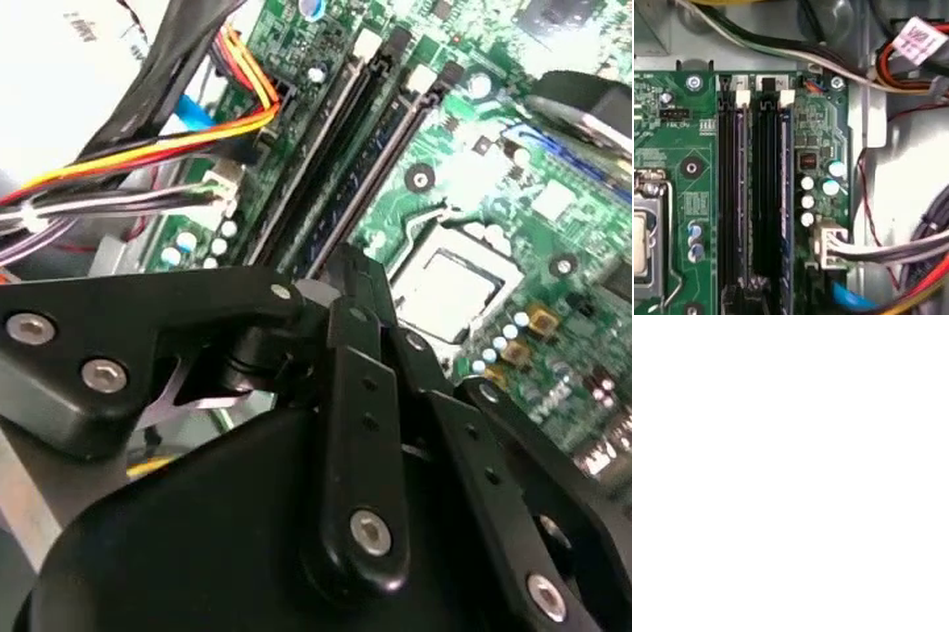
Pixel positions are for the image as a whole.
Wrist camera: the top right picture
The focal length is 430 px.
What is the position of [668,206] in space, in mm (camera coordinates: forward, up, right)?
(214, -25, -63)

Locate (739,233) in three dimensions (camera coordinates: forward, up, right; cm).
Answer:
(21.1, -3.7, -2.6)

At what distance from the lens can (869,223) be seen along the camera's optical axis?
0.804 ft

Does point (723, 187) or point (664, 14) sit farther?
point (723, 187)

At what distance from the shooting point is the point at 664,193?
0.213 metres

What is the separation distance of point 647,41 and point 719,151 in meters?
0.065

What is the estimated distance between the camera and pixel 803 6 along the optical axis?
0.229 m

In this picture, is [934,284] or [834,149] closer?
[934,284]

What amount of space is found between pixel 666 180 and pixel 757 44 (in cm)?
8.3

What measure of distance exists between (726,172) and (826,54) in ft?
0.252

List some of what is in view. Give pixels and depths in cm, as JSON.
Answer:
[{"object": "ram", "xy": [770, 195], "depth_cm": 21.4}]

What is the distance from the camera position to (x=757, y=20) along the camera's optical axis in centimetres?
22.6

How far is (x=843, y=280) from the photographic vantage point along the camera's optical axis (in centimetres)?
22.1

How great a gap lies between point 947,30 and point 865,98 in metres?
0.066

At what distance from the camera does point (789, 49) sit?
21.7cm

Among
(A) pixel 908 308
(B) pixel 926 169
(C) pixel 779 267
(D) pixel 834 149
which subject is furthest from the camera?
(B) pixel 926 169

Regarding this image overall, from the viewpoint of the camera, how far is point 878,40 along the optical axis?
23.5 cm

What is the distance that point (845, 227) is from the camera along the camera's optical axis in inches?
9.02
